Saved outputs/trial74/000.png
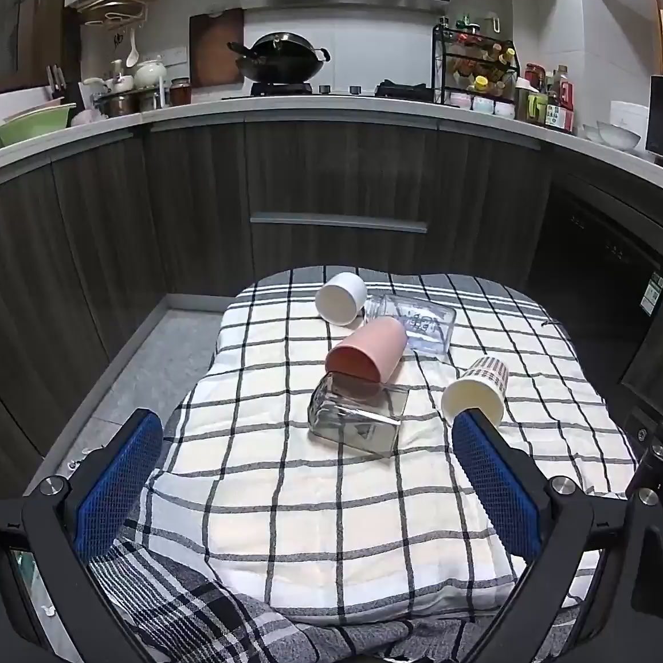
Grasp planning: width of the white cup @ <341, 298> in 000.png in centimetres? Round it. 7 centimetres
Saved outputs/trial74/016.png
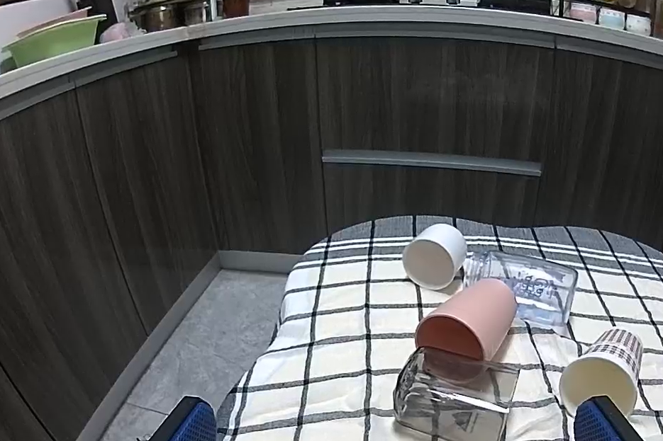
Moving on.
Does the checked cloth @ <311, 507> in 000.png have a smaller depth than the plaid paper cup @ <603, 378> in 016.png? Yes
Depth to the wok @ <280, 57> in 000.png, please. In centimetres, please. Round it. 99 centimetres
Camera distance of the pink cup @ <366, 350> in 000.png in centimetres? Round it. 38 centimetres
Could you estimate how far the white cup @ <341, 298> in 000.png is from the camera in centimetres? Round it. 52 centimetres
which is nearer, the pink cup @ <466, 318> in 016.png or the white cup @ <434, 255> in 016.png The pink cup
